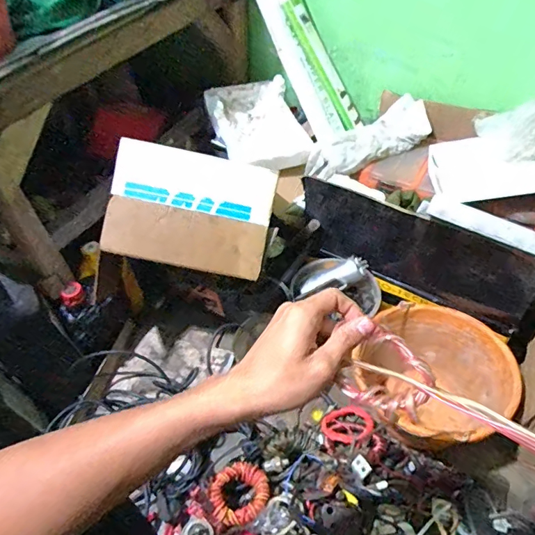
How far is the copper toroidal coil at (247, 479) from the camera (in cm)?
69.0
